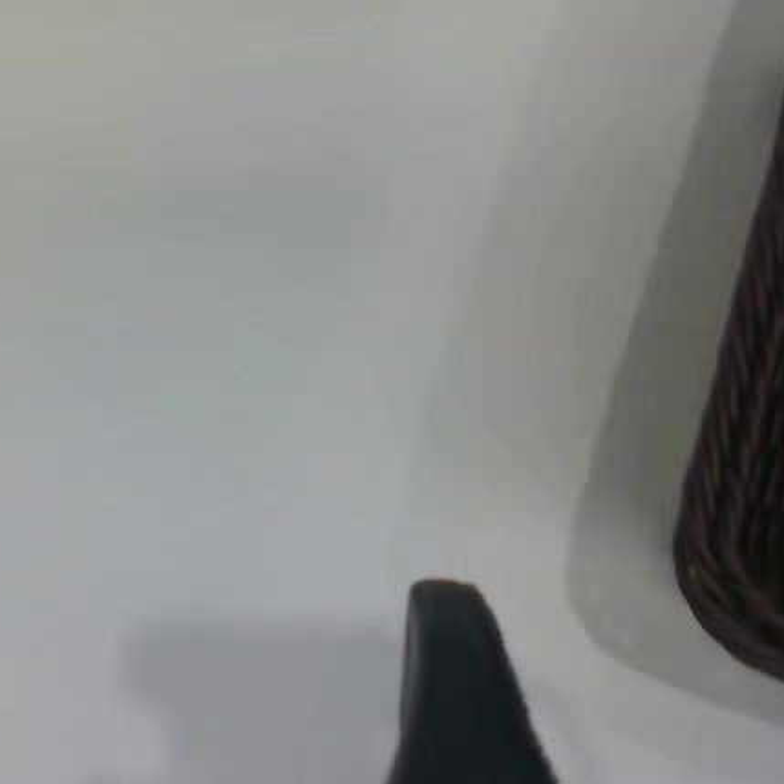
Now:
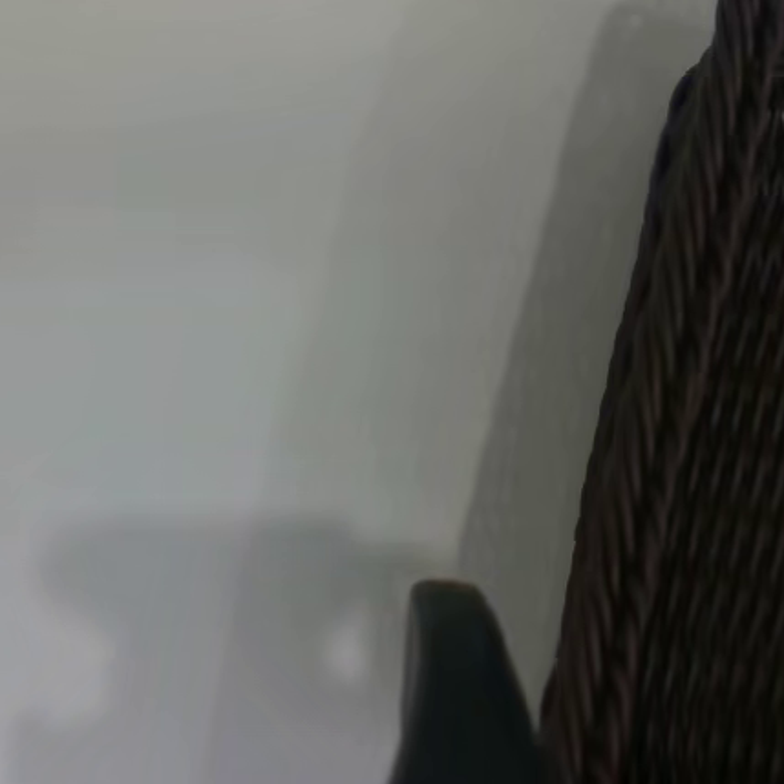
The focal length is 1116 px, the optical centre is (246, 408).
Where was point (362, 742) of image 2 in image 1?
[533, 545]
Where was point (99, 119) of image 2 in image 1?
[330, 47]
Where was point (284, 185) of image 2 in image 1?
[480, 100]
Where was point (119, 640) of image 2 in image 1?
[333, 454]
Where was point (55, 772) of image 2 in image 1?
[279, 553]
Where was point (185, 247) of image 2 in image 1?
[396, 148]
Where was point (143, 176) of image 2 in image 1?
[364, 91]
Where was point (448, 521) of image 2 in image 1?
[612, 372]
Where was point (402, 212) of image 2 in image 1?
[581, 123]
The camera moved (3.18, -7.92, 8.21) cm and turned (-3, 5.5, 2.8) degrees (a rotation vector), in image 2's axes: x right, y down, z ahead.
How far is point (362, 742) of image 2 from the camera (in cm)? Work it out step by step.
Same point in image 1: (533, 545)
Lens distortion: small
Corrected for the turn = (533, 545) rotated by (3, -5.5, -2.8) degrees = (425, 473)
Shift in y = 473 - 742 = -269 px
Pixels from centre = 473 - 408 = 65 px
Depth = (focal length * move down - pixels from centre * move ahead) / shift = (1116 * (-7.92) - 65 * 8.21) / (-269) = (-8838.72 - 533.65) / (-269) = -9372.37 / (-269) = 34.8 cm
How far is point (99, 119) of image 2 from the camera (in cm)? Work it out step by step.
Same point in image 1: (330, 47)
Lens distortion: small
Corrected for the turn = (330, 47) rotated by (3, -5.5, -2.8) degrees = (204, -19)
Shift in y = -19 - 119 = -138 px
Pixels from centre = -19 - 408 = -427 px
Depth = (focal length * move down - pixels from centre * move ahead) / shift = (1116 * (-7.92) - (-427) * 8.21) / (-138) = (-8838.72 - (-3505.67)) / (-138) = -5333.05 / (-138) = 38.6 cm
